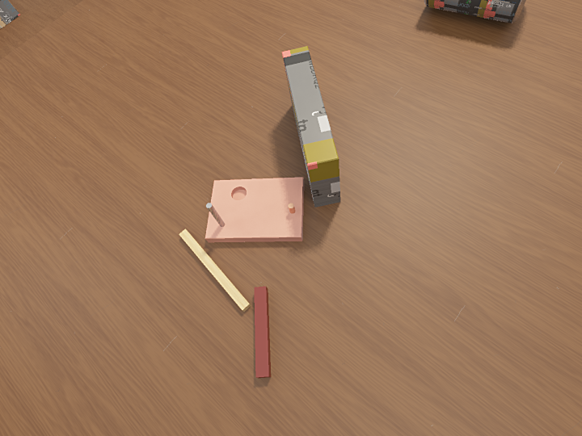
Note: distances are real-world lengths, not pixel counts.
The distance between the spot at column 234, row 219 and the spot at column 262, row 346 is 12.6cm.
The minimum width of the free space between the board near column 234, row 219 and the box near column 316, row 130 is 0.5cm.
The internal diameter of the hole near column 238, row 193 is 1.6cm.
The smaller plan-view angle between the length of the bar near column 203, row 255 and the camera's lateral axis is 48 deg.
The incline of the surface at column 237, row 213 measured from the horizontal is 0 deg.
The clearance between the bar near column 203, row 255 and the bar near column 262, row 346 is 0.5cm.
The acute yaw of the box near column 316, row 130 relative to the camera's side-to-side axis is 81 deg.
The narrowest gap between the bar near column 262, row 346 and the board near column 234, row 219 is 4.7cm.
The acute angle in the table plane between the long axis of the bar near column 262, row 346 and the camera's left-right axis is 86 deg.
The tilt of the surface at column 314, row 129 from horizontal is 0 deg.
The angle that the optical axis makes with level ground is 62 deg.
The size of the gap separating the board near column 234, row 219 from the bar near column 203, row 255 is 0.8cm.
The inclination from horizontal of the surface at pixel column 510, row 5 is 89 deg.
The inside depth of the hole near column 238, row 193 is 0.6cm.
